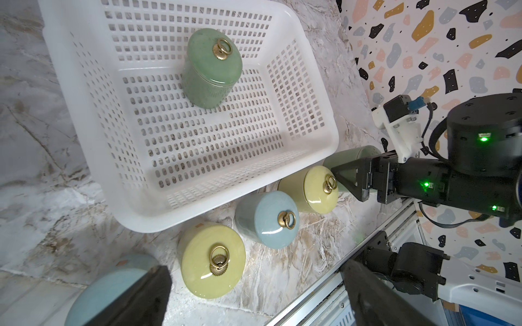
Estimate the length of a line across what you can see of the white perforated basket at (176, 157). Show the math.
Actual size ≈ 35.4 cm
Opposite edges: (74, 124), (309, 43)
Apparent size = √((309 - 74)² + (124 - 43)²) = 249 px
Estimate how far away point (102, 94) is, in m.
0.215
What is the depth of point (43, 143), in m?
0.228
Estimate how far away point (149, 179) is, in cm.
27.1
